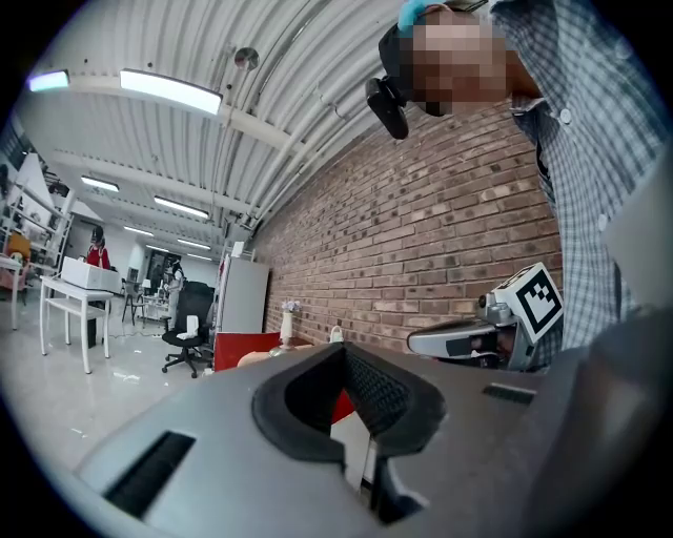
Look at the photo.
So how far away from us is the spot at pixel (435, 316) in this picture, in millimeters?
Close to 547 mm.

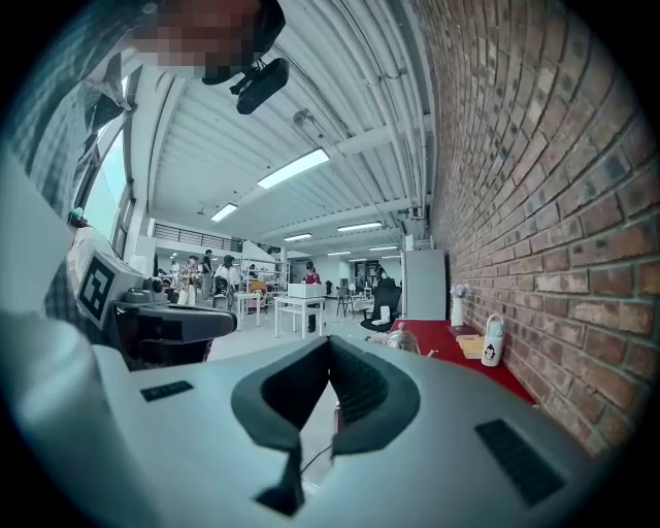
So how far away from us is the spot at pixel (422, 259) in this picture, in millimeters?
Close to 1793 mm.

